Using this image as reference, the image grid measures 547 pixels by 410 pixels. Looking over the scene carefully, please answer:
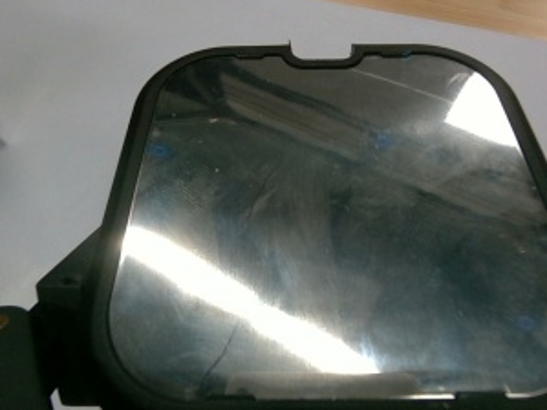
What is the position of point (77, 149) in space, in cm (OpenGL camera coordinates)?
(-12.2, 3.5, -25.1)

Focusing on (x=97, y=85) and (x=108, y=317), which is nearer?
(x=108, y=317)

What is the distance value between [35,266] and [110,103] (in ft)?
0.40

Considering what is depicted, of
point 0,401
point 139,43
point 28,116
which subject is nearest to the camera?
point 0,401

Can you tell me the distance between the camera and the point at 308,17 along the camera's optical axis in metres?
0.30

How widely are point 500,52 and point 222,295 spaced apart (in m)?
0.26

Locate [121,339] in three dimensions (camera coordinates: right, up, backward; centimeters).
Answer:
(-2.6, -2.3, -6.9)

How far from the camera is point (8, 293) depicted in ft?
0.65

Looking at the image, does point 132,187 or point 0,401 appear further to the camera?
point 132,187

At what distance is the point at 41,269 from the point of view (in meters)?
0.20

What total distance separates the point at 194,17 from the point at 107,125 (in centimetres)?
12.5

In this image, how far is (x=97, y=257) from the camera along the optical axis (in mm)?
75

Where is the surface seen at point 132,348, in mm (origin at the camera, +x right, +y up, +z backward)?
(-24, -25, -69)

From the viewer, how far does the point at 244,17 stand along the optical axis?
31.0 cm

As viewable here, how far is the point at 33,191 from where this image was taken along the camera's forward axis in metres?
0.24

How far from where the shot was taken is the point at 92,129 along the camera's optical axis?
260 millimetres

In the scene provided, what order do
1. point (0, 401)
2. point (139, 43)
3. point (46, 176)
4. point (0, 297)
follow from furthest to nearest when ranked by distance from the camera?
1. point (139, 43)
2. point (46, 176)
3. point (0, 297)
4. point (0, 401)

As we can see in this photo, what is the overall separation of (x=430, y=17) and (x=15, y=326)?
33.3 centimetres

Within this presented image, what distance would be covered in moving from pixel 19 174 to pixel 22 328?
0.22 meters

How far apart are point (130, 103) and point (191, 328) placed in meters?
0.23

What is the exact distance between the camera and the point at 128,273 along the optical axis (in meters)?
0.08

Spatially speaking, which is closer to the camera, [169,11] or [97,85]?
[97,85]

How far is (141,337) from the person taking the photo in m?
0.07
